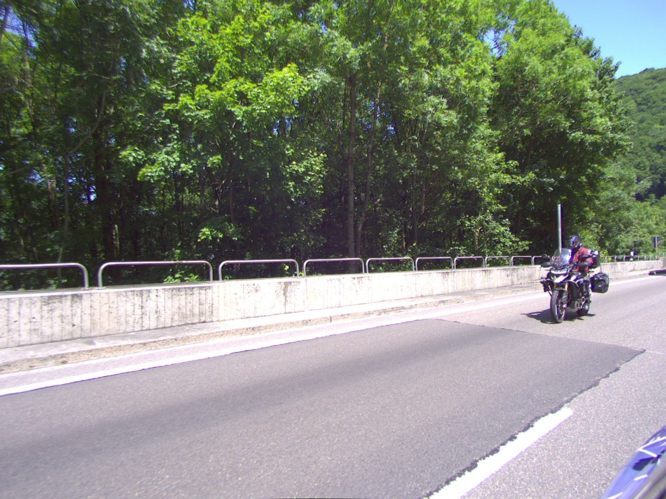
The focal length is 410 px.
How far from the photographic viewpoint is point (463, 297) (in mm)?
12169

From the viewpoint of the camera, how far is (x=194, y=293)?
23.9 ft

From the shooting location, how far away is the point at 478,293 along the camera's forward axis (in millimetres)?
12766

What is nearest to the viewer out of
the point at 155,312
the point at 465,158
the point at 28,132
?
the point at 155,312

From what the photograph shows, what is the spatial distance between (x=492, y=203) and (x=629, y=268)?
1077 centimetres

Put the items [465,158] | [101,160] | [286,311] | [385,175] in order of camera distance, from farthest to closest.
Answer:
[385,175] > [465,158] > [101,160] > [286,311]

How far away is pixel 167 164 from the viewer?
9973 mm

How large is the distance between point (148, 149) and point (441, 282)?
9.06 meters

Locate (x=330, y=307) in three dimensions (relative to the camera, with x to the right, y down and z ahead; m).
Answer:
(-0.06, 1.27, 9.50)

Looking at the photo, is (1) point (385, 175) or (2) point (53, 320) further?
(1) point (385, 175)

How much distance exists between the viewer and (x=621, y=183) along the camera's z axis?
40208mm

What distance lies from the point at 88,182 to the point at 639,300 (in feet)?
61.8

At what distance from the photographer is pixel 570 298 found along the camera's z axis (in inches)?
349

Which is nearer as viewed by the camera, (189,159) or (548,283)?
(548,283)

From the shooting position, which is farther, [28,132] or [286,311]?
[28,132]

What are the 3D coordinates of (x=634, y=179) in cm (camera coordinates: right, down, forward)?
(2770, -625, 3892)

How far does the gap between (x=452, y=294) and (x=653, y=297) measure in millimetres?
6317

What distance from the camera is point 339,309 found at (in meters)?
9.13

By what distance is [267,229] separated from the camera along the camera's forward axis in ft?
48.1

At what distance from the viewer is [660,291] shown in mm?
14897

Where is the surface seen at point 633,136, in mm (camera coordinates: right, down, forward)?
(19558, -7102, 27559)

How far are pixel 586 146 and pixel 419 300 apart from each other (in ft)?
73.4

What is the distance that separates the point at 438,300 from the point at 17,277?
12.0 m
